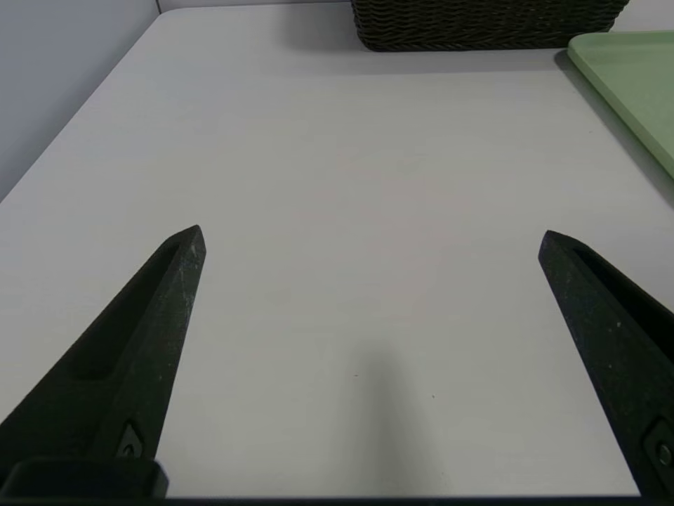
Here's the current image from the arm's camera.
**When you look at this photo, can you tell me which of the two, the spot at x=193, y=254 or the spot at x=434, y=40, is positioned farther away from the camera that took it?**
The spot at x=434, y=40

**From this vantage point, how far off is the spot at x=150, y=418?**
3.3in

**Depth estimate for the spot at x=494, y=280, please.**
9.0in

**depth of the spot at x=514, y=108**
13.9in

**Straight-line distance, the spot at x=507, y=372 to the spot at x=494, y=280?**
2.1in

